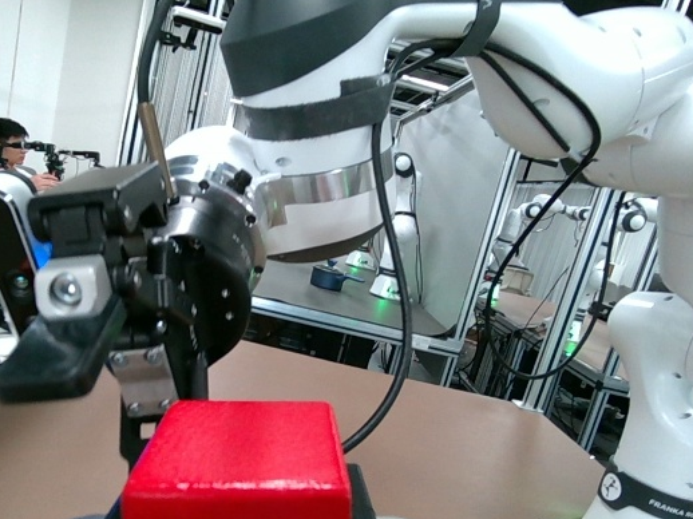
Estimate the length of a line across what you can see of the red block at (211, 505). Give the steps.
Actual size ≈ 5.0 cm
Opposite edges: (122, 505), (349, 505)
Size in the image = 349 − 122 = 227 px
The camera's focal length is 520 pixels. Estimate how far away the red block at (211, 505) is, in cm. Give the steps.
Distance = focal length × actual size ÷ size in the image = 520 × 5.0 ÷ 227 = 11.5 cm
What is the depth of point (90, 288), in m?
0.201
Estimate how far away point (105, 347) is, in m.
0.197
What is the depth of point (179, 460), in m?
0.126
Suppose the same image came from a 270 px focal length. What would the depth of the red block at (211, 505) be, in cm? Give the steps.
Distance = focal length × actual size ÷ size in the image = 270 × 5.0 ÷ 227 = 5.9 cm
